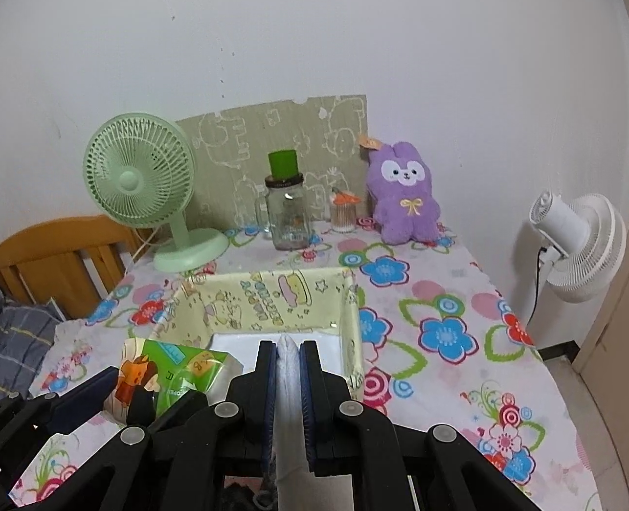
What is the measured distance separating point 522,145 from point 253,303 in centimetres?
74.7

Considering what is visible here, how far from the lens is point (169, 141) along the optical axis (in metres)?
0.41

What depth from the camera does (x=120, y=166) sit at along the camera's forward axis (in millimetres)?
398

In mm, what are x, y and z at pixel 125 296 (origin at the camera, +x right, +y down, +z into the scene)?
(-360, 74, 491)

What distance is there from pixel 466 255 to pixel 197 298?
1.504 feet

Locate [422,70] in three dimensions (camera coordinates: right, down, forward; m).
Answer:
(0.243, -0.404, 0.537)

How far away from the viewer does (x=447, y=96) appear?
1.847 ft

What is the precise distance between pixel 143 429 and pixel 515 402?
341mm

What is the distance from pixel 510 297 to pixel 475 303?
593 millimetres

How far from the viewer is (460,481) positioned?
0.154 ft

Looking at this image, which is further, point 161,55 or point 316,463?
point 161,55

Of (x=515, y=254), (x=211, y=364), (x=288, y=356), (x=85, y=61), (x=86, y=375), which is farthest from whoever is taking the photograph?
(x=515, y=254)

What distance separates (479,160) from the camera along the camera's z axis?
0.63 metres

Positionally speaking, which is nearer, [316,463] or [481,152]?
[316,463]

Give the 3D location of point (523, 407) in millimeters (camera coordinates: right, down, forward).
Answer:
(230, 156, 236)

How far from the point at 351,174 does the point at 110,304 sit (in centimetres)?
57.2

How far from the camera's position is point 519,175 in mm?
641

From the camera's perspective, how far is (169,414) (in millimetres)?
99

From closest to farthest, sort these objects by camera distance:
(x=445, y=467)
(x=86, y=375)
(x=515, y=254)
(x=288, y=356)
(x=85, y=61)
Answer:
(x=445, y=467) < (x=288, y=356) < (x=86, y=375) < (x=85, y=61) < (x=515, y=254)

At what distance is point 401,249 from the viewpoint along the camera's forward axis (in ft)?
1.80

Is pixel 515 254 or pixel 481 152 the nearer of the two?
pixel 481 152

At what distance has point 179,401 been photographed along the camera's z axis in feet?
0.36

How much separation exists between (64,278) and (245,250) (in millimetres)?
689
